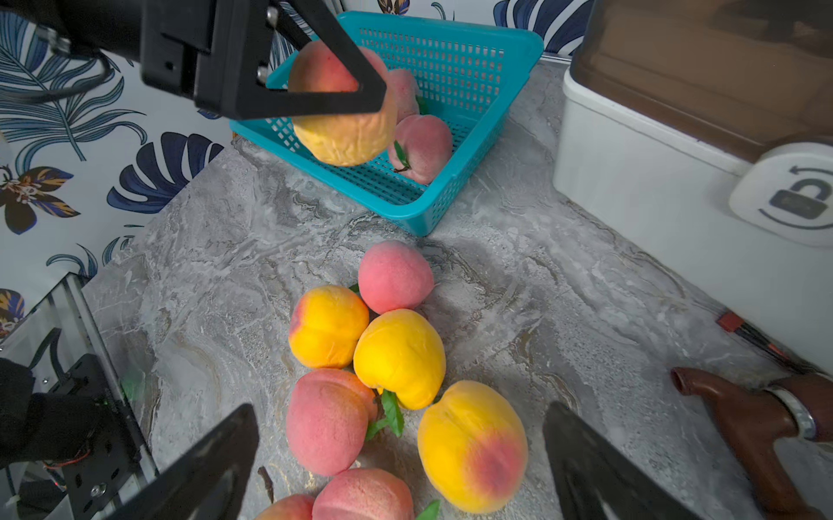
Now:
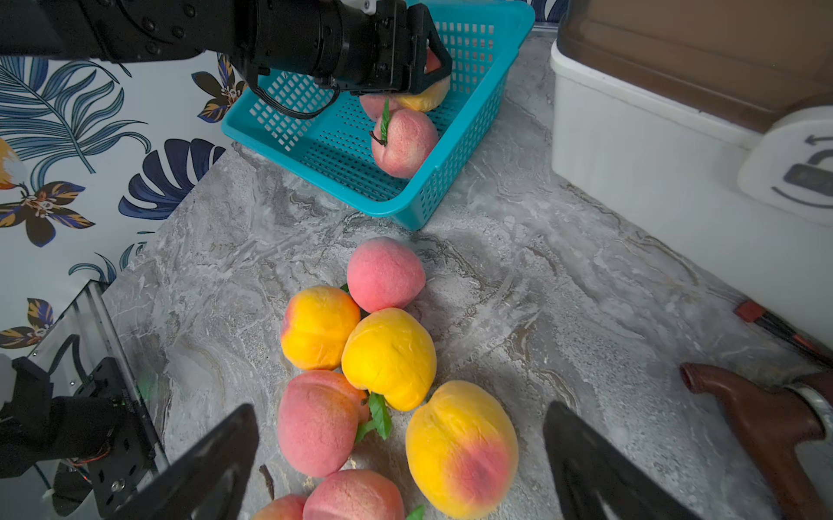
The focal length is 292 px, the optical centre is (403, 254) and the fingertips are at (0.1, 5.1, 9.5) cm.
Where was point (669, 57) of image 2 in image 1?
[672, 92]
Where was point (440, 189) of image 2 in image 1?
[449, 198]
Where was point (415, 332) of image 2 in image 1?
[428, 332]
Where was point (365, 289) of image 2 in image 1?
[377, 290]
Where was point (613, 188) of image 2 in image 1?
[614, 206]
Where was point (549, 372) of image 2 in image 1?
[552, 375]
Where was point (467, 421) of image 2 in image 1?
[483, 417]
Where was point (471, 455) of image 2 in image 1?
[488, 450]
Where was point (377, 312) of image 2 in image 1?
[389, 312]
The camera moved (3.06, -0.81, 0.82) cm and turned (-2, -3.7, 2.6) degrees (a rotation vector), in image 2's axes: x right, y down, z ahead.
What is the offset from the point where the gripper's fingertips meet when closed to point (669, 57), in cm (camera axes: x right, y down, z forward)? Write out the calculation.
Same point in image 1: (672, 92)
Lens distortion: small
With the camera's turn undone = (672, 92) rotated by (2, 3.7, -2.6) degrees = (707, 53)
Parallax in x = 707 - 669 = 38 px
Pixels from centre = 707 - 403 = 304 px
Depth = (focal length * move right - pixels from centre * move ahead) / parallax = (292 * 3.06 - 304 * 0.82) / 38 = (893.52 - 249.28) / 38 = 644.24 / 38 = 17.0 cm
Right of the camera: about 15.6 cm
Down from the camera: about -10.7 cm
From the fingertips = (right, down, depth) - fingertips = (15.6, -10.7, 17.0) - (0.1, 5.1, 9.5) = (15.5, -15.8, 7.5) cm
Between the fingers? no
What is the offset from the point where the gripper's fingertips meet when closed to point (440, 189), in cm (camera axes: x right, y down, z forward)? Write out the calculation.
Same point in image 1: (449, 198)
Lens distortion: small
With the camera's turn undone = (449, 198) rotated by (2, 3.7, -2.6) degrees = (466, 184)
Parallax in x = 466 - 440 = 26 px
Pixels from centre = 466 - 403 = 63 px
Depth = (focal length * move right - pixels from centre * move ahead) / parallax = (292 * 3.06 - 63 * 0.82) / 26 = (893.52 - 51.66) / 26 = 841.86 / 26 = 32.4 cm
Right of the camera: about 4.0 cm
Down from the camera: about -6.7 cm
From the fingertips = (right, down, depth) - fingertips = (4.0, -6.7, 32.4) - (0.1, 5.1, 9.5) = (3.9, -11.8, 22.9) cm
Between the fingers? no
